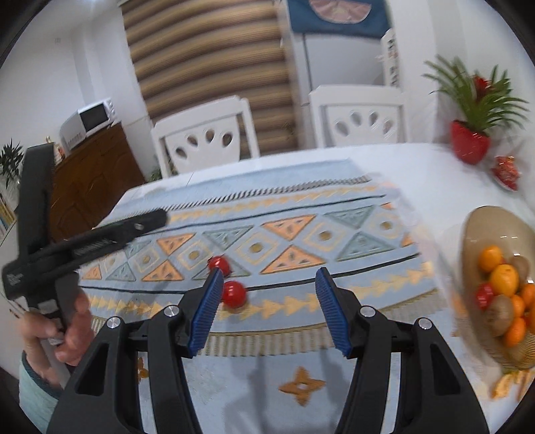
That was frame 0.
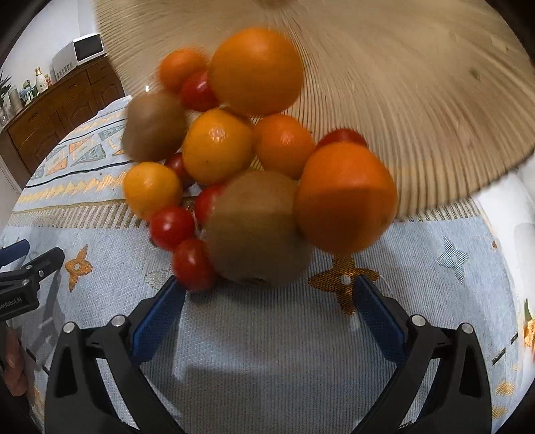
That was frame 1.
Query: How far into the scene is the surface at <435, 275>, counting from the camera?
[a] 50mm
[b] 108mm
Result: b
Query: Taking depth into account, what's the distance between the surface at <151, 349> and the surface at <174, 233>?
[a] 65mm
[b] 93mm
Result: a
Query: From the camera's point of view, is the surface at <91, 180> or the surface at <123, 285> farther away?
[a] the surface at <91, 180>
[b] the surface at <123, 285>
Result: a
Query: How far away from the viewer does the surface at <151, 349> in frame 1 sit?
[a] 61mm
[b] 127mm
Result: a
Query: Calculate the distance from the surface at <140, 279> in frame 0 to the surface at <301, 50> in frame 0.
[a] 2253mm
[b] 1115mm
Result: b
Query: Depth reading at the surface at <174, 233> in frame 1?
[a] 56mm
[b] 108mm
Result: b
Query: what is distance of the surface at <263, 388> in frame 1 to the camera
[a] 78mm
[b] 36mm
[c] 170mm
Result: a
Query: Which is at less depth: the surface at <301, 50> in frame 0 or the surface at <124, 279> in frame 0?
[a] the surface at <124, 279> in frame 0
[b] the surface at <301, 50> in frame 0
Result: a
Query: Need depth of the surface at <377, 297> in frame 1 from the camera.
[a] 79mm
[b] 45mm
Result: a
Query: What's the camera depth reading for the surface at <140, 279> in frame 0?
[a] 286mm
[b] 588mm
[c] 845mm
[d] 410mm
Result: a
